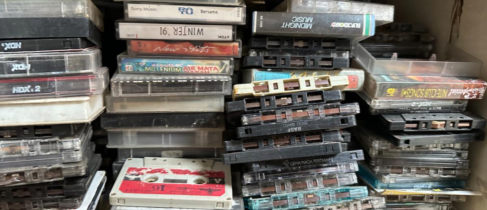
Operator: The transparent cassette case seen at (421, 66): how long?
A: 8.0 cm B: 11.6 cm
Robot: B
Operator: How long is the cassette label seen at (175, 31) please?
A: 9.9 cm B: 5.5 cm
Robot: A
Operator: How long is the white sticker on cassette seen at (184, 12), measured along its longest visible side?
A: 6.2 cm B: 9.4 cm
Robot: B
Operator: Okay, and how long is the cassette tape seen at (287, 140)?
A: 22.2 cm B: 48.0 cm C: 103.6 cm D: 10.3 cm
Robot: D
